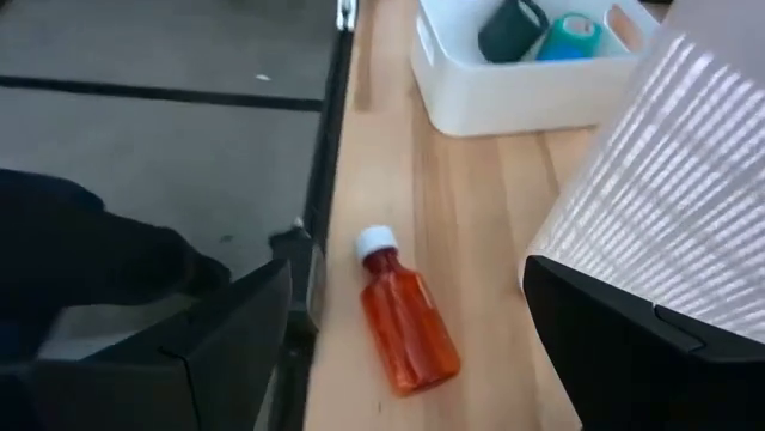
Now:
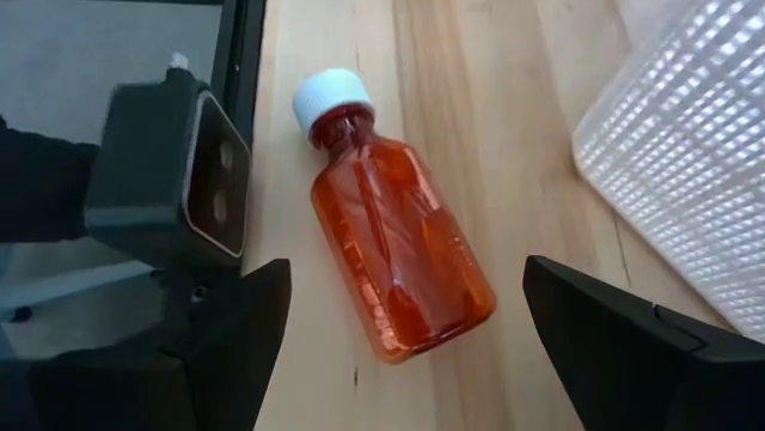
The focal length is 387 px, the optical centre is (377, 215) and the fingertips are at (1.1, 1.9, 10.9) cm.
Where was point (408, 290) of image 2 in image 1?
[412, 355]
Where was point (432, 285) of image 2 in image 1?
[425, 353]
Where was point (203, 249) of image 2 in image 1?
[308, 326]
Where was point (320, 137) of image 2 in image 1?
[368, 265]
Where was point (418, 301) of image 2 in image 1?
[418, 361]
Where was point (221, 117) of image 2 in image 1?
[320, 256]
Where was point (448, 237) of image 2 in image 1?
[436, 326]
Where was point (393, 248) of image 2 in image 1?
[406, 331]
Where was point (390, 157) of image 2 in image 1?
[406, 279]
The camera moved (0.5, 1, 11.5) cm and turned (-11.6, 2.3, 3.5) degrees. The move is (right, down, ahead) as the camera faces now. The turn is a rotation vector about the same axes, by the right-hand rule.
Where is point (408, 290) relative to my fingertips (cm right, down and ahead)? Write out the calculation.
In image 1: (412, 355)
Lens distortion: small
With the camera's turn undone = (412, 355) rotated by (11.6, -2.3, -3.5) degrees = (401, 269)
Parallax in y = 269 - 290 = -21 px
Pixels from centre = 269 - 215 = 54 px
Depth = (focal length * move down - pixels from centre * move ahead) / parallax = (387 * 1 - 54 * 11.5) / (-21) = (387 - 621) / (-21) = -234 / (-21) = 11.1 cm
Right of the camera = (x - centre x) * depth / focal length = (408 - 377) * 11.1 / 387 = 0.9 cm
Down from the camera = (y - centre y) * depth / focal length = (290 - 215) * 11.1 / 387 = 2.2 cm
From the fingertips = (right, down, depth) - fingertips = (0.9, 2.2, 11.1) - (1.1, 1.9, 10.9) = (-0.2, 0.3, 0.2) cm
Is that point where the fingertips would close? yes
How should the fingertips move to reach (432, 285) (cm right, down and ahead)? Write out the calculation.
In image 1: (425, 353)
Lens distortion: small
With the camera's turn undone = (425, 353) rotated by (11.6, -2.3, -3.5) degrees = (413, 267)
Parallax in x = 413 - 432 = -19 px
Pixels from centre = 413 - 377 = 36 px
Depth = (focal length * move right - pixels from centre * move ahead) / parallax = (387 * 0.5 - 36 * 11.5) / (-19) = (193.5 - 414) / (-19) = -220.5 / (-19) = 11.6 cm
Right of the camera = (x - centre x) * depth / focal length = (432 - 377) * 11.6 / 387 = 1.6 cm
Down from the camera = (y - centre y) * depth / focal length = (285 - 215) * 11.6 / 387 = 2.1 cm
From the fingertips = (right, down, depth) - fingertips = (1.6, 2.1, 11.6) - (1.1, 1.9, 10.9) = (0.5, 0.2, 0.7) cm
Is that point where the fingertips would close? maybe
